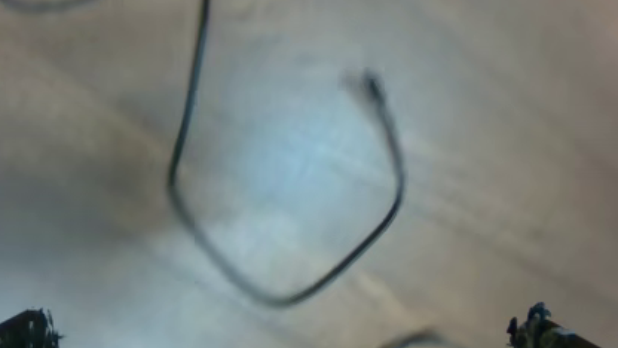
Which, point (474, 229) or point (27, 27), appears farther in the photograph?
point (474, 229)

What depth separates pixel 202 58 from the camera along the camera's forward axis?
1.181 feet

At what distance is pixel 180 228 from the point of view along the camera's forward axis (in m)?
0.366

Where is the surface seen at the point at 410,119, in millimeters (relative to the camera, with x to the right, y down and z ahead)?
(84, -45, 406)

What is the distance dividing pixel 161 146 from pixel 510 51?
1.002ft

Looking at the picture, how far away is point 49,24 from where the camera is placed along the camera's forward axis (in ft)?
1.089

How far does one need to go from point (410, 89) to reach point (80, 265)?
0.293 m

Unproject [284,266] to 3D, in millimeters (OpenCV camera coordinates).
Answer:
(-20, 75, 389)

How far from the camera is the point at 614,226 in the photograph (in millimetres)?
466

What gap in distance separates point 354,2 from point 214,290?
25.4 centimetres

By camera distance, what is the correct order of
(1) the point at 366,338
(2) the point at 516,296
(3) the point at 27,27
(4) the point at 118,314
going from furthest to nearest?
(2) the point at 516,296 → (1) the point at 366,338 → (4) the point at 118,314 → (3) the point at 27,27

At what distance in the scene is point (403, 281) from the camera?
0.417 m

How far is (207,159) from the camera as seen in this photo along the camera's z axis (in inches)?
14.45

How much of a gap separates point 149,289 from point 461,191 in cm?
27.0

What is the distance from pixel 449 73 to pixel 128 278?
0.307 meters

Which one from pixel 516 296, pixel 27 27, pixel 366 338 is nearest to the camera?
pixel 27 27

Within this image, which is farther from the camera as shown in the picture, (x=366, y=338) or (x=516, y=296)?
(x=516, y=296)

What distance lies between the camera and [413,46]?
1.317 feet

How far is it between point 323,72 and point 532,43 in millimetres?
193

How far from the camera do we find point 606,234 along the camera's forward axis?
46.5 centimetres

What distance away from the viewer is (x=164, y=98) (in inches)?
14.00

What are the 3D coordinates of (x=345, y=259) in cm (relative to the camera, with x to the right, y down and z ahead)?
(2.9, 7.0, 40.2)

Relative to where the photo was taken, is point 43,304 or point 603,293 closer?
point 43,304
